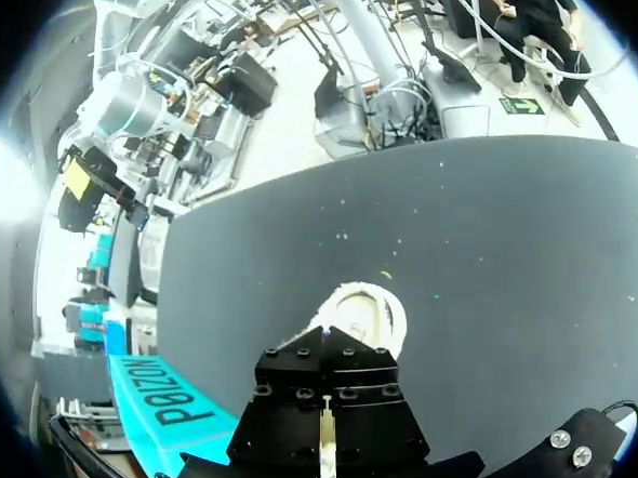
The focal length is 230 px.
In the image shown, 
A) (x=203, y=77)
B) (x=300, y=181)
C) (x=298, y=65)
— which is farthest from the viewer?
(x=298, y=65)

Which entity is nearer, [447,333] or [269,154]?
[447,333]

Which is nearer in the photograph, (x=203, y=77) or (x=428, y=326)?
(x=428, y=326)

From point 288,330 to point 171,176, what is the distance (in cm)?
318.1

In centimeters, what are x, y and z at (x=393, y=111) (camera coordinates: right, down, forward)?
(33.1, -58.0, 88.5)

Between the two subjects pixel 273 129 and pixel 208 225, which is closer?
pixel 208 225

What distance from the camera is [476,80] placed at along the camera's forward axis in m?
0.54

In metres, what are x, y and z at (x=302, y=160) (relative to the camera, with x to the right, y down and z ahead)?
(-0.108, -0.500, 1.398)

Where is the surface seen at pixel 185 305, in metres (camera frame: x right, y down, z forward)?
(-0.285, 0.139, 0.413)

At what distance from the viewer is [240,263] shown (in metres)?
0.34

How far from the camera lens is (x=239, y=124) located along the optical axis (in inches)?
69.96

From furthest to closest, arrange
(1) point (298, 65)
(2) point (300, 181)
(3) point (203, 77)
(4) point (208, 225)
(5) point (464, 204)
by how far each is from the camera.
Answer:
(1) point (298, 65)
(3) point (203, 77)
(4) point (208, 225)
(2) point (300, 181)
(5) point (464, 204)

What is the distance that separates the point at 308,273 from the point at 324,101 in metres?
0.89

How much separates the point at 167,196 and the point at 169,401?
304.4cm

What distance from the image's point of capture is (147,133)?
33.2 cm

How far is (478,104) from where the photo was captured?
595 millimetres

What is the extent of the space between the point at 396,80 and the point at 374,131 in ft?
0.88

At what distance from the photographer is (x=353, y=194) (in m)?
0.27

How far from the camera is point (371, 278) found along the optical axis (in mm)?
230

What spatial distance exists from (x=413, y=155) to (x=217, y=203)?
0.37 meters

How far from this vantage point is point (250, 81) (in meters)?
1.62

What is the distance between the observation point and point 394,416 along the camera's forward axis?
53mm

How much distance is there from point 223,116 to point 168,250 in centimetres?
162.9
